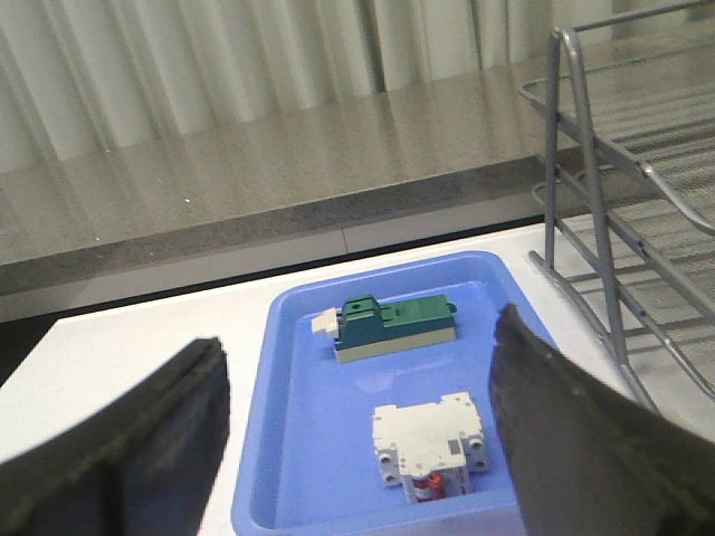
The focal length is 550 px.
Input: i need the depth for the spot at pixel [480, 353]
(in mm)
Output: I'd say 508 mm.
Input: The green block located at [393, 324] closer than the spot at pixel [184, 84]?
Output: Yes
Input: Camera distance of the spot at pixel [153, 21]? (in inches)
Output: It's 43.8 in away.
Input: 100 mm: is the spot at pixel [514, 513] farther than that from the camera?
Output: Yes
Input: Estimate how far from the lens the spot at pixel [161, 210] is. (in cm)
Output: It's about 78.8 cm away.
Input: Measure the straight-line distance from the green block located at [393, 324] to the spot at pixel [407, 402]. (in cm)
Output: 8.0 cm or so.
